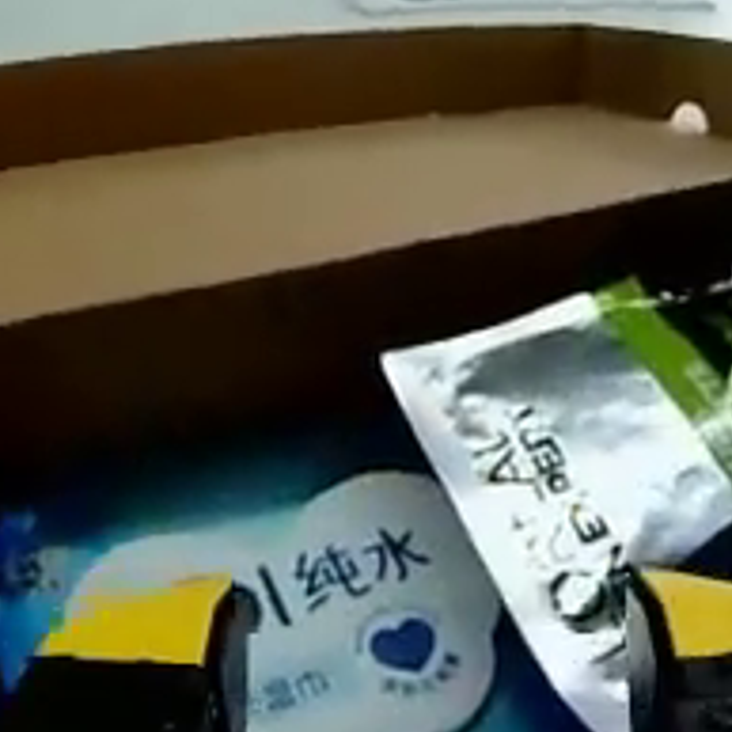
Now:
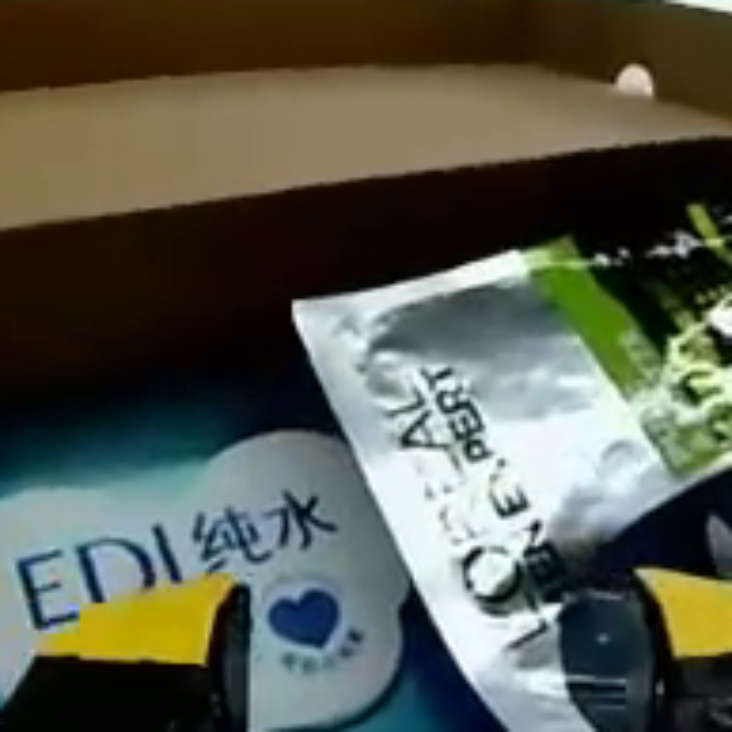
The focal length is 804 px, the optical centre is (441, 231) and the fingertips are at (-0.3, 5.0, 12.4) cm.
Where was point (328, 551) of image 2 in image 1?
[423, 582]
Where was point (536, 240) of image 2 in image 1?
[604, 282]
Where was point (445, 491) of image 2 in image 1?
[531, 521]
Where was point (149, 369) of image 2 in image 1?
[246, 421]
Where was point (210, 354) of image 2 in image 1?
[303, 405]
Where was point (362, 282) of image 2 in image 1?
[444, 331]
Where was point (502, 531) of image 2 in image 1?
[586, 556]
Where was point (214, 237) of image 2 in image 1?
[306, 298]
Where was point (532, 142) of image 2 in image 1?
[597, 189]
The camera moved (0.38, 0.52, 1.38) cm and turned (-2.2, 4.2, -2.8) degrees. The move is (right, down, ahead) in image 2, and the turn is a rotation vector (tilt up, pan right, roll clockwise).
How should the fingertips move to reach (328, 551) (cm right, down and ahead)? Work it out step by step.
In image 1: (423, 582)
Lens distortion: too large to triangulate
Depth ~ 17.4 cm
Right of the camera ~ -2.6 cm
Down from the camera ~ 7.4 cm
Offset = (right, down, depth) - fingertips = (-2.6, 7.4, 17.4) - (-0.3, 5.0, 12.4) = (-2.3, 2.4, 5.0) cm
Would the fingertips close on that exact spot? no
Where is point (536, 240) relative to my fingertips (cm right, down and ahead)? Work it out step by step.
In image 1: (604, 282)
Lens distortion: small
Corrected for the turn = (604, 282) rotated by (2.2, -4.2, 2.8) degrees = (541, 257)
Shift in y = 257 - 240 = 17 px
Pixels from centre = 257 - 231 = 26 px
Depth = (focal length * move down - pixels from centre * move ahead) / shift = (804 * 0.52 - 26 * 1.38) / 17 = (418.08 - 35.88) / 17 = 382.2 / 17 = 22.5 cm
Right of the camera = (x - centre x) * depth / focal length = (536 - 441) * 22.5 / 804 = 2.7 cm
Down from the camera = (y - centre y) * depth / focal length = (240 - 231) * 22.5 / 804 = 0.3 cm
Offset = (right, down, depth) - fingertips = (2.7, 0.3, 22.5) - (-0.3, 5.0, 12.4) = (3.0, -4.7, 10.1) cm
Would the fingertips close on that exact spot? no
